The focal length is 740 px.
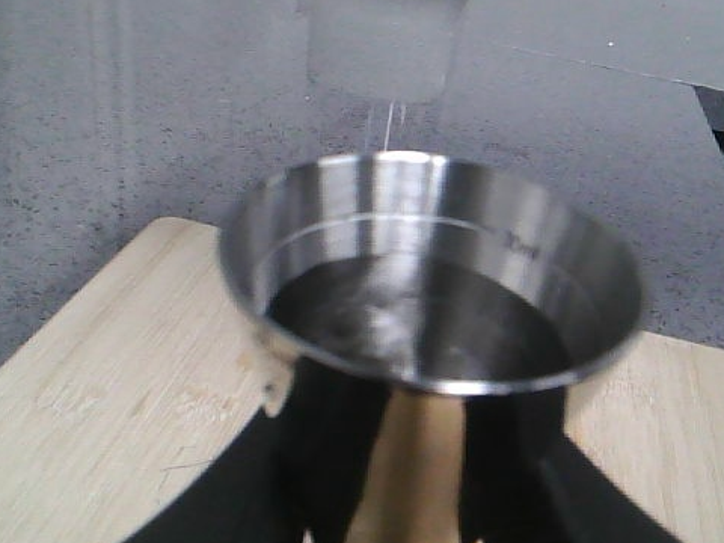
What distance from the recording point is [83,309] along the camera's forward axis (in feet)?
0.927

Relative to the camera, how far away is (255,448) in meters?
0.092

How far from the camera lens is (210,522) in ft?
0.254

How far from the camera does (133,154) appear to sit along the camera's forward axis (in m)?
0.428

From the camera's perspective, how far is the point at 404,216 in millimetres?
106

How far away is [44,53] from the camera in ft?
1.750

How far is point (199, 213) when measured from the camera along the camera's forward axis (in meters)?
0.384

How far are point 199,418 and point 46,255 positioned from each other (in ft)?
0.449

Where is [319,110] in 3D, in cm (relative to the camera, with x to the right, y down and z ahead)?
(-3.0, -11.3, 51.7)

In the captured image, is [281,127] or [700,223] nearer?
[700,223]

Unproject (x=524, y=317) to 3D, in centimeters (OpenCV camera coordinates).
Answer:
(2.2, 0.6, 10.2)

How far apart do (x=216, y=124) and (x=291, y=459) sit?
1.348 feet

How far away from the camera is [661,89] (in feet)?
2.197

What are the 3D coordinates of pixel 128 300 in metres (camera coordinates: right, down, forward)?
(-0.088, 0.011, 0.290)

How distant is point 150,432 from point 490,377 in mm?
164

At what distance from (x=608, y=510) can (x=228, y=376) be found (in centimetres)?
19.8

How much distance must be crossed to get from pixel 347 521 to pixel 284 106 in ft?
1.488

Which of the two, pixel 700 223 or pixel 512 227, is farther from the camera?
pixel 700 223

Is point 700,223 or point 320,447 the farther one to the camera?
point 700,223

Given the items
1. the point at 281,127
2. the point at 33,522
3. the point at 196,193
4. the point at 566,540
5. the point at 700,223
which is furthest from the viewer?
the point at 281,127

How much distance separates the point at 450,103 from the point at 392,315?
0.481 meters

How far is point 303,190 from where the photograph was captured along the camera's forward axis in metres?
0.098

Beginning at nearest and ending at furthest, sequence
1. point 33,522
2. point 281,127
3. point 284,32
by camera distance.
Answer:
point 33,522
point 281,127
point 284,32
